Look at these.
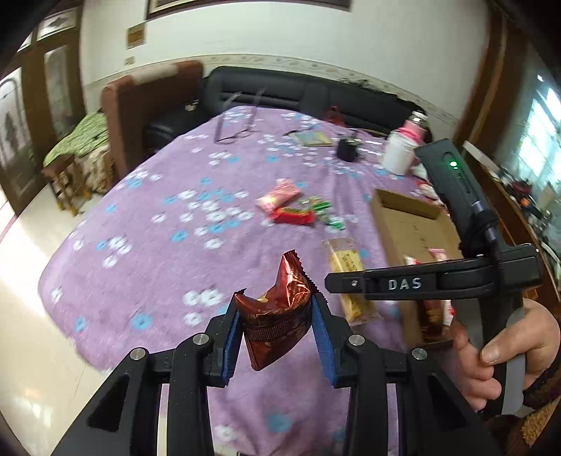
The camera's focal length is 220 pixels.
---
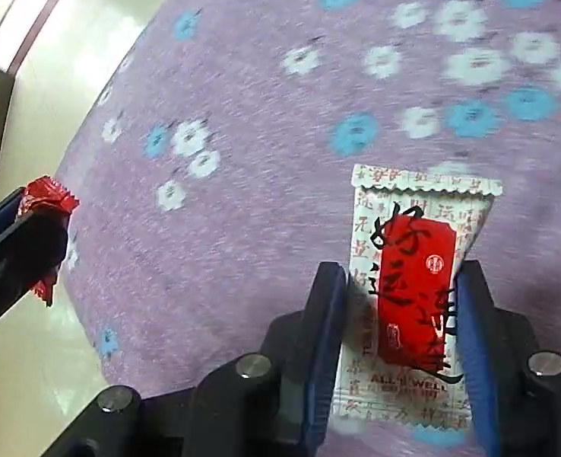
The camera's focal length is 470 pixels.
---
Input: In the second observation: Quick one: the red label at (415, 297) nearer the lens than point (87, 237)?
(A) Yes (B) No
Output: (A)
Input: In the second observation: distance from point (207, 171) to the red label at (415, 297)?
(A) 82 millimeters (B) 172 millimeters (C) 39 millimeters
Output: (B)
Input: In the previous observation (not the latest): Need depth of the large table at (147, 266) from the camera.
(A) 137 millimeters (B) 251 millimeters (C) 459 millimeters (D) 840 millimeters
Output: (B)
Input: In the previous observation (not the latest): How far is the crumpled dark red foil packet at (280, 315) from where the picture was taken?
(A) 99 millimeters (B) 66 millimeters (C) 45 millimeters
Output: (A)
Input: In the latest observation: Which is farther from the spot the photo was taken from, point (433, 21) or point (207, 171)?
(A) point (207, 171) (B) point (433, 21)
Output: (A)
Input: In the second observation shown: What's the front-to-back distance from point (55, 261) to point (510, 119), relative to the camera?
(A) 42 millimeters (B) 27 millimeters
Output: (A)
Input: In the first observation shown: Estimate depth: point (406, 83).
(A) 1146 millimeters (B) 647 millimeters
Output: (A)
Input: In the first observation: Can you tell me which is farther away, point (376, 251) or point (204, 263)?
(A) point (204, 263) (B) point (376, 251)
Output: (B)
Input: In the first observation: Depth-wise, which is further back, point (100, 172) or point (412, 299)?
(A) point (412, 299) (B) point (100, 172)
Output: (B)
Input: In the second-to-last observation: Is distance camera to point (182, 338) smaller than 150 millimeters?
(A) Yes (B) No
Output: (B)
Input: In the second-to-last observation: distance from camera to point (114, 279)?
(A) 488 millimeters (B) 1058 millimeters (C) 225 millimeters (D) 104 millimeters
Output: (C)
